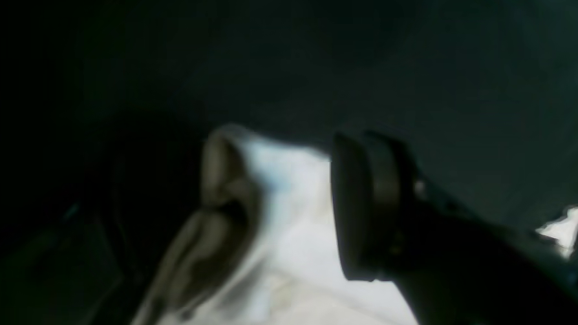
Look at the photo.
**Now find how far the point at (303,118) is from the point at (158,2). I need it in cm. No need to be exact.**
roughly 9 centimetres

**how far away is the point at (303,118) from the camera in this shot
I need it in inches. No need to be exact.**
7 inches, roughly.

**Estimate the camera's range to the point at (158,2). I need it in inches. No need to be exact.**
5 inches from the camera.

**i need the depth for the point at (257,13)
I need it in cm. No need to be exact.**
Maybe 16 centimetres.

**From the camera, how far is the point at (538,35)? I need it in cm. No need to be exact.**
Looks like 35 centimetres.

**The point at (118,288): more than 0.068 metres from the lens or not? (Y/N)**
Y.

